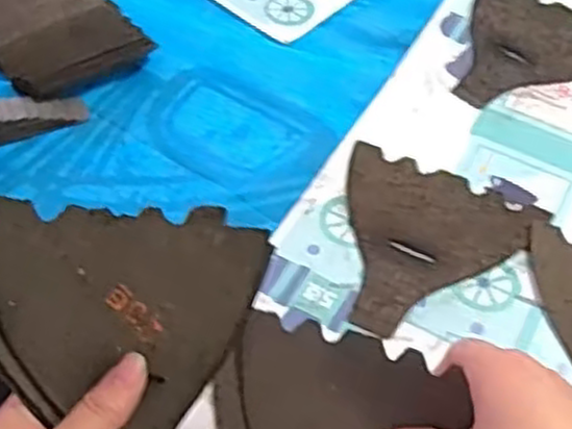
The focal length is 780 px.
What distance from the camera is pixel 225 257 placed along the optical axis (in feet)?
1.16

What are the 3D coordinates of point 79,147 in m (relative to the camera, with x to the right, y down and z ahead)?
(-0.140, -0.046, 0.525)

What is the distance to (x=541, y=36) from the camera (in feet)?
1.88

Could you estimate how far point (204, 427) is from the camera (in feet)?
1.27

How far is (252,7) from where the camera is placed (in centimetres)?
62.5

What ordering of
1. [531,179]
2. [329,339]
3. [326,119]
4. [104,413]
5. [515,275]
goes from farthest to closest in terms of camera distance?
[326,119] → [531,179] → [515,275] → [329,339] → [104,413]

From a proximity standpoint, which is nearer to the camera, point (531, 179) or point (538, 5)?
point (531, 179)

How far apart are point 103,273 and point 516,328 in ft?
0.75

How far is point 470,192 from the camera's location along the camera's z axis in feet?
1.60

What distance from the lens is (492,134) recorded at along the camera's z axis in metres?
0.52

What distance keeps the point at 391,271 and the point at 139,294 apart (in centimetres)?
16.5

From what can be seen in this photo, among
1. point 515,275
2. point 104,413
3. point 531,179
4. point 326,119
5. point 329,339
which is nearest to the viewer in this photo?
point 104,413

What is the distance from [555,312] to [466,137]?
0.14 meters

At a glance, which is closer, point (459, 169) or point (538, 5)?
point (459, 169)

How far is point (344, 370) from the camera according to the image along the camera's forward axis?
1.294 ft

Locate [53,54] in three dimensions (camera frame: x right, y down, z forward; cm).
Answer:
(-16.7, -11.5, 55.6)

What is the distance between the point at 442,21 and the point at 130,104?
0.24 metres

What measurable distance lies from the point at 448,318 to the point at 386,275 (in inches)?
1.66

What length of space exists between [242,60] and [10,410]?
0.35 m

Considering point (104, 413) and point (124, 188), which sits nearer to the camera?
point (104, 413)

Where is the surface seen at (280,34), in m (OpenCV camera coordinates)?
(-0.004, -0.139, 0.605)

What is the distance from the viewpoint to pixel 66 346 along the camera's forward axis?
0.32m

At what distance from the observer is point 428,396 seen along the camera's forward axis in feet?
1.23
